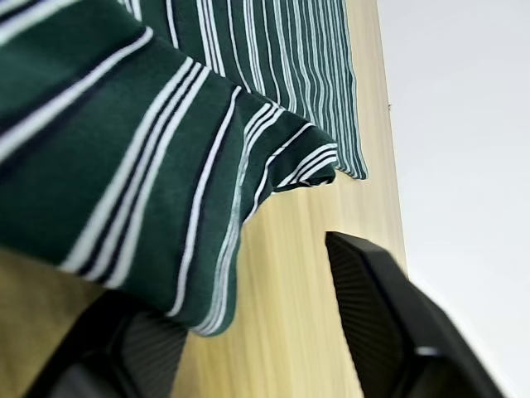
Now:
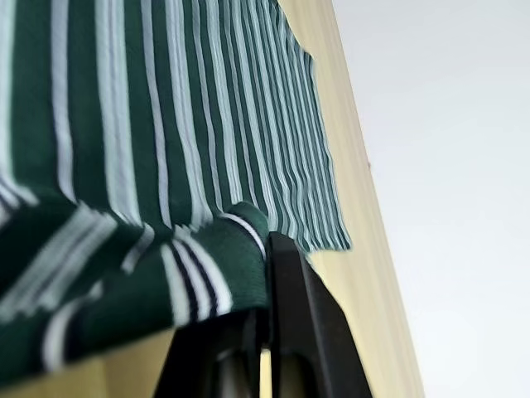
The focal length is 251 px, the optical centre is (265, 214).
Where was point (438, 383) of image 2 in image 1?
hidden
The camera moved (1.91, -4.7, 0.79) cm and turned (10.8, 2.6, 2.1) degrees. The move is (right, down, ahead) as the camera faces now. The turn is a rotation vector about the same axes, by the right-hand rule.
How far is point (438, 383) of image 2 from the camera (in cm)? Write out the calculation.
Same point in image 1: hidden, so can't triangulate
Depth ≈ 64.0 cm
